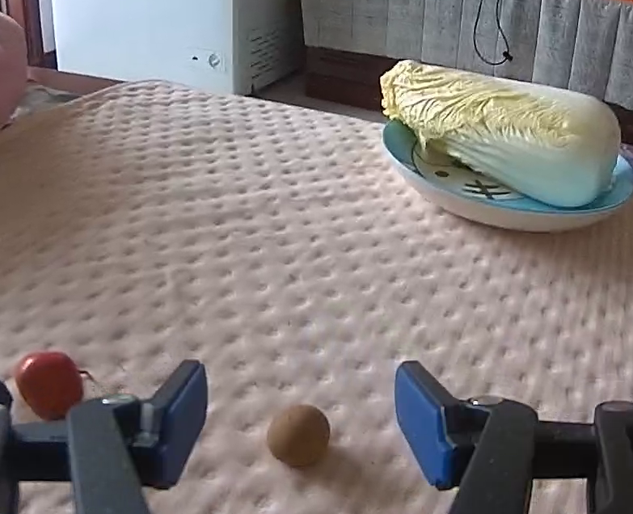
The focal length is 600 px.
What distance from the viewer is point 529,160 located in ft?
1.310

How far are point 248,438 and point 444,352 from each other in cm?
11.1

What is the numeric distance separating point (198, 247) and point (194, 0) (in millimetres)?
1624

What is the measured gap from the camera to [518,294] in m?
0.343

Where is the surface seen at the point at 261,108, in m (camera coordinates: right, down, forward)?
(-0.054, -0.148, 0.584)

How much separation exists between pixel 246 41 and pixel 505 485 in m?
1.913

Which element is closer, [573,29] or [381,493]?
[381,493]

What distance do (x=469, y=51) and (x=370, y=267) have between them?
151.7 centimetres

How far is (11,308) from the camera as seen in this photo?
12.20 inches

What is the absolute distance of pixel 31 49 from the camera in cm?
214.8

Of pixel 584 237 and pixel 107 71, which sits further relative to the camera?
pixel 107 71

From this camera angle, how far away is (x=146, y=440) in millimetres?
93

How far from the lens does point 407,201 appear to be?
437 millimetres

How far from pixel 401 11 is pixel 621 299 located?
1.586 meters

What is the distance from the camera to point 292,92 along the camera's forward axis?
6.597ft

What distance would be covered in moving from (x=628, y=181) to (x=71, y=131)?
1.587 ft

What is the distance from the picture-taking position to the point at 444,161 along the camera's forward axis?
475mm

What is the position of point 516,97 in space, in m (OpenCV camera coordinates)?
(0.146, -0.115, 0.409)

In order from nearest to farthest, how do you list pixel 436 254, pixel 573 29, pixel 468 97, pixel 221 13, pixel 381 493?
pixel 381 493 < pixel 436 254 < pixel 468 97 < pixel 573 29 < pixel 221 13

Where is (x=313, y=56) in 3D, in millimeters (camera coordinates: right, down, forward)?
(-9, -677, 1956)

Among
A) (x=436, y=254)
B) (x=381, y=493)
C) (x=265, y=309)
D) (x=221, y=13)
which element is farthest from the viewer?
(x=221, y=13)

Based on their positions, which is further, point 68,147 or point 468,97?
point 68,147

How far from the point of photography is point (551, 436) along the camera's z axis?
0.087 meters
